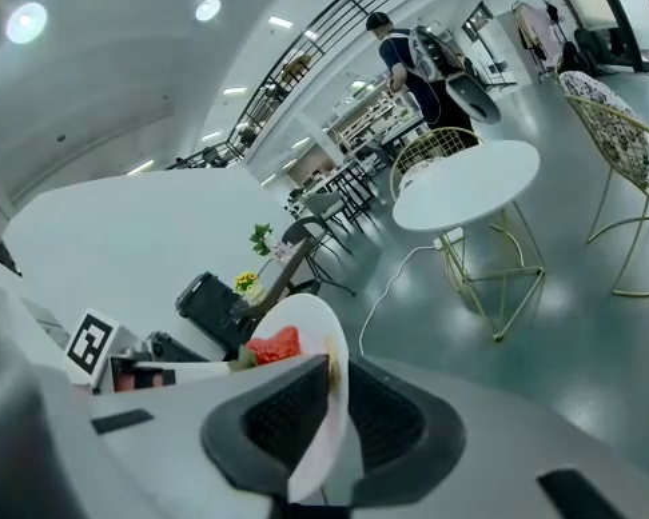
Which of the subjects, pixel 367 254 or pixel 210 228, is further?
pixel 210 228

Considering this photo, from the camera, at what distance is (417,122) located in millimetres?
1641

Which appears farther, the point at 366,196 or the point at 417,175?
the point at 366,196

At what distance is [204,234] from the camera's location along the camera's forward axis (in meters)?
2.85

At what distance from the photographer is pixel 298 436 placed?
77mm

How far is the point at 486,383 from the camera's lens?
0.58m

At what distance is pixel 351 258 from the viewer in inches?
89.23

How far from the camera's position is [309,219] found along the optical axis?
2.48 meters

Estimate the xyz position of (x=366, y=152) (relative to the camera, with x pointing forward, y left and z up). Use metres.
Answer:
(4.577, -1.007, 2.655)

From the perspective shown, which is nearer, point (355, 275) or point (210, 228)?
point (355, 275)

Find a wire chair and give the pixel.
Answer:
[630, 171]

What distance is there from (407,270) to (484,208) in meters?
1.11

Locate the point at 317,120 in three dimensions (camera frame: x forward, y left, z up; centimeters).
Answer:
(469.7, 24.6, 363.8)

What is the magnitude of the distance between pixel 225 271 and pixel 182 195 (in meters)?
1.46

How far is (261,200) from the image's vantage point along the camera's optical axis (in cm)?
409.8

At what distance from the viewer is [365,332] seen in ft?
4.26

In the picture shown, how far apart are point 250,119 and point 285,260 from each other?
562.1 cm

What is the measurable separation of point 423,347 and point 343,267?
1.40 metres
